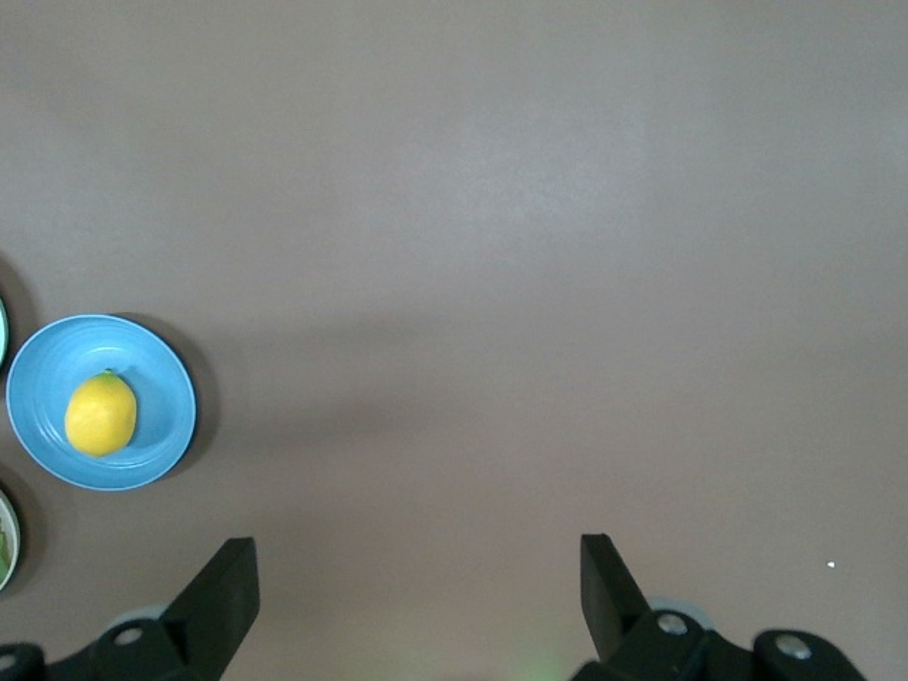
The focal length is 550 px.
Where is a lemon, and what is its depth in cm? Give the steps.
Location: (100, 419)
Opposite edges: (84, 383), (117, 449)
Span in pixels = sqrt((117 - 84)**2 + (449 - 383)**2) = 74 px
Real span ~ 7.7 cm
Depth = focal length * real span / span in pixels = 550 * 7.7 / 74 = 57.2 cm
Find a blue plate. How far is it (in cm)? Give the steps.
Location: (74, 348)
Opposite edges: (101, 315), (101, 490)
Span in pixels = 490 - 315 = 175 px
Real span ~ 20.1 cm
Depth = focal length * real span / span in pixels = 550 * 20.1 / 175 = 63.2 cm
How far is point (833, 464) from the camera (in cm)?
65.1
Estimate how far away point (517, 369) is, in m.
0.622
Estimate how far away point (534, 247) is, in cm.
59.7
